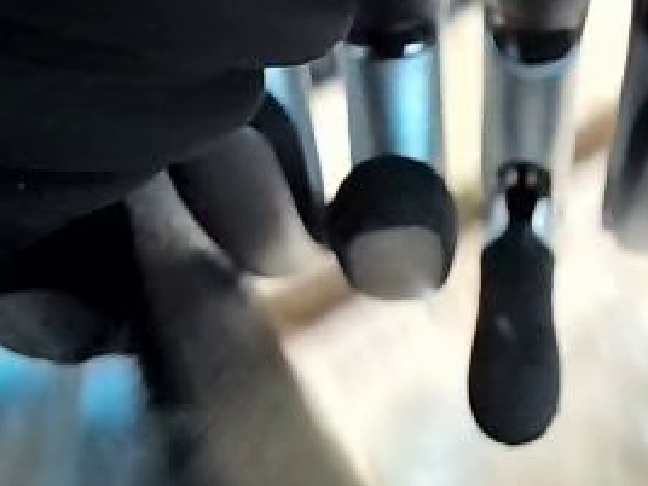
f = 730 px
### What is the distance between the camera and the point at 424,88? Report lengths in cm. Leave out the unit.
12.7

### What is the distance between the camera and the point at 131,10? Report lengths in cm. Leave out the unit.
7.0

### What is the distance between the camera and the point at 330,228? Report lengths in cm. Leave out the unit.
12.8

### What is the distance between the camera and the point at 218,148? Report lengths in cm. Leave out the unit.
10.1

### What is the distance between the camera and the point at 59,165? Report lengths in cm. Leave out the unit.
8.3

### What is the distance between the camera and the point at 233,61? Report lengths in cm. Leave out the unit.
7.8

